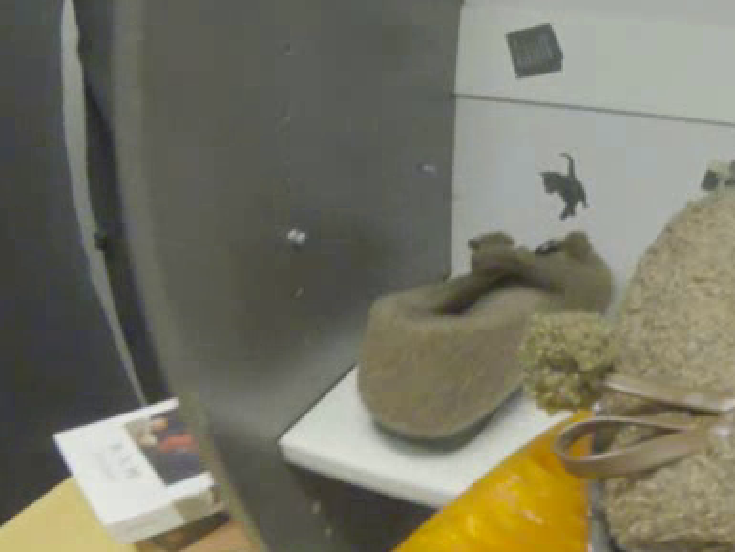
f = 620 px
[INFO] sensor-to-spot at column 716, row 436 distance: 95 millimeters
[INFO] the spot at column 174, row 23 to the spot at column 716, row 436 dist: 219 millimeters
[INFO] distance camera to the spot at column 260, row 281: 285 millimeters
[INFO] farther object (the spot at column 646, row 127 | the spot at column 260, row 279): the spot at column 646, row 127
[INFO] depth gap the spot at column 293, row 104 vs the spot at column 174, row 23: 69 millimeters
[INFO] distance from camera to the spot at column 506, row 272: 324 millimeters
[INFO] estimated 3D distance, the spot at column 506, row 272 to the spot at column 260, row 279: 131 millimeters
